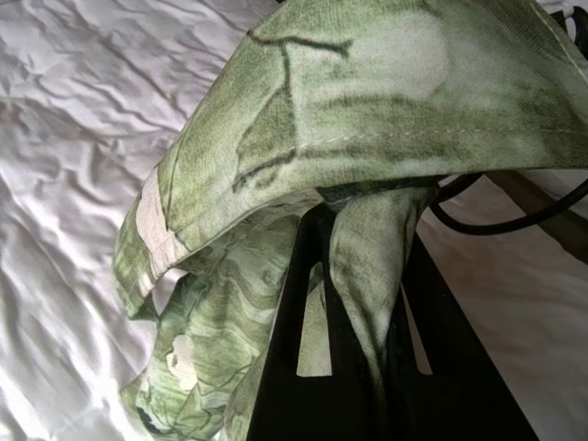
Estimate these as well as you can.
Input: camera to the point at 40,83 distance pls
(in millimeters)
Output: Around 741 mm
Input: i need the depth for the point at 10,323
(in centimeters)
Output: Around 52.7 cm
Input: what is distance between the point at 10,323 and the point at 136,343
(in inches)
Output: Around 5.0 in
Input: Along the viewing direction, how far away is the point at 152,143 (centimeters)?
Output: Around 71.1 cm
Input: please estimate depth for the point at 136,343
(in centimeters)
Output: Around 53.4 cm
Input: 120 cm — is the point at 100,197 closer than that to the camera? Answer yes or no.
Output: Yes
